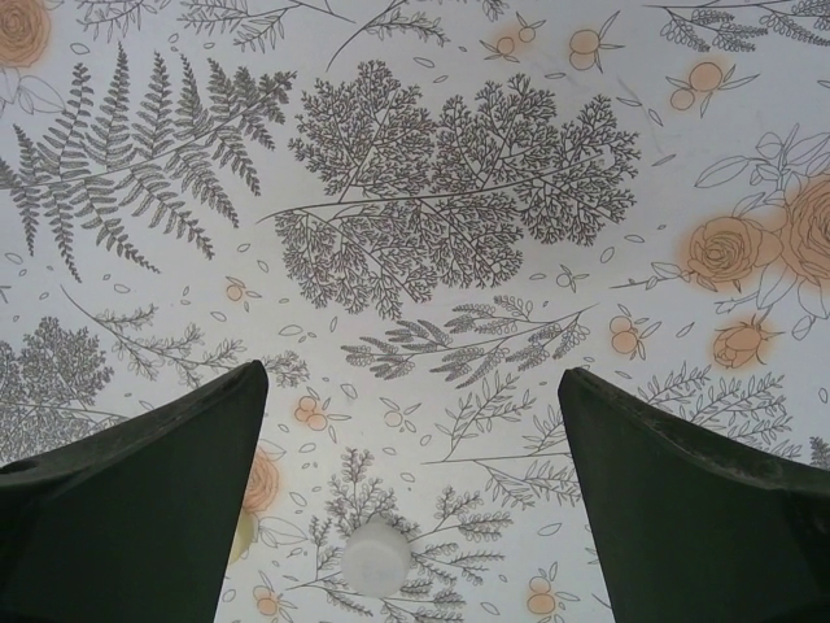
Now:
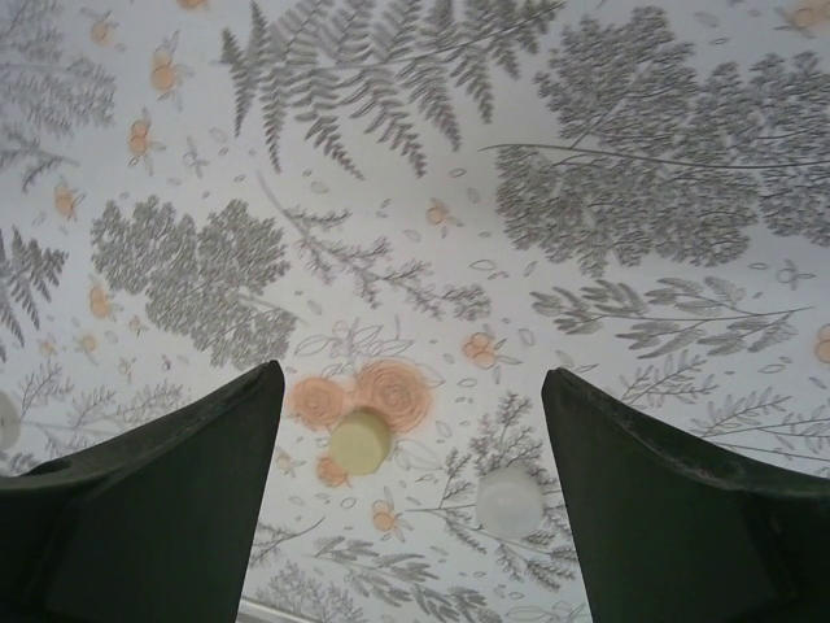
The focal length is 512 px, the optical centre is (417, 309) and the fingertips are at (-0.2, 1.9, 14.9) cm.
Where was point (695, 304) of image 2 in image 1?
[492, 324]
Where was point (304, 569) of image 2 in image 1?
out of view
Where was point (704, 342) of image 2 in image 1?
[511, 359]
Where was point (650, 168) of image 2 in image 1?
[414, 205]
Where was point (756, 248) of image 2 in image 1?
[530, 260]
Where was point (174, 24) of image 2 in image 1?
out of view
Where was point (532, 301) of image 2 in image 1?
[344, 355]
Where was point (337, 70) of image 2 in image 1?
[110, 174]
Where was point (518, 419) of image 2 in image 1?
[364, 474]
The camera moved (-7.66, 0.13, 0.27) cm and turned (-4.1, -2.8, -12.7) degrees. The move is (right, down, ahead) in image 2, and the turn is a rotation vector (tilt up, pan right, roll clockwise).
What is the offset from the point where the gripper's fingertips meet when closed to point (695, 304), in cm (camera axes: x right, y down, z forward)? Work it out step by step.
In image 1: (492, 324)
Lens distortion: small
With the camera's turn undone = (492, 324) rotated by (4.1, 2.8, 12.7) degrees = (516, 307)
Shift in x = 516 - 695 = -179 px
Pixels from centre = 516 - 417 = 99 px
Depth = (focal length × move right - pixels from centre × move ahead) / shift = (512 × (-7.66) - 99 × 0.27) / (-179) = (-3921.92 - 26.73) / (-179) = -3948.65 / (-179) = 22.1 cm
Right of the camera = (x - centre x) × depth / focal length = (695 - 417) × 22.1 / 512 = 12.0 cm
Down from the camera = (y - centre y) × depth / focal length = (304 - 309) × 22.1 / 512 = -0.2 cm
Offset = (right, down, depth) - fingertips = (12.0, -0.2, 22.1) - (-0.2, 1.9, 14.9) = (12.2, -2.1, 7.2) cm
Between the fingers? no
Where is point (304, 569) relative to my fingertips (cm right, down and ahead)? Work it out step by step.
In image 1: out of view, so can't triangulate
Estimated depth ≈ 29.3 cm
Right of the camera ≈ -6.6 cm
Down from the camera ≈ 15.0 cm
Offset = (right, down, depth) - fingertips = (-6.6, 15.0, 29.3) - (-0.2, 1.9, 14.9) = (-6.4, 13.1, 14.4) cm
Between the fingers? no
